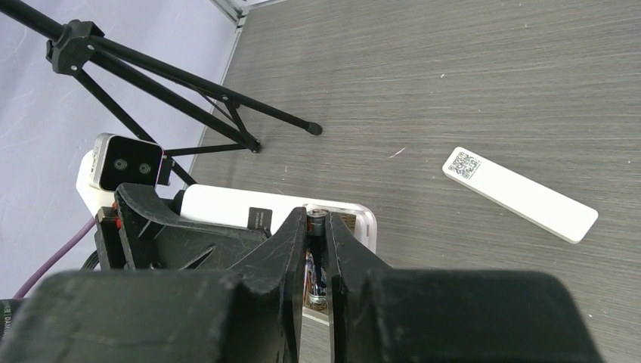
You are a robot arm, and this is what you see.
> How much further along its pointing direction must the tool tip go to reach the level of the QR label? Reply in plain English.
The gripper's remaining advance to be level with the QR label is 169 mm.
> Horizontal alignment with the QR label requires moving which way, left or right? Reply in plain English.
The lateral correction needed for the QR label is to the right.
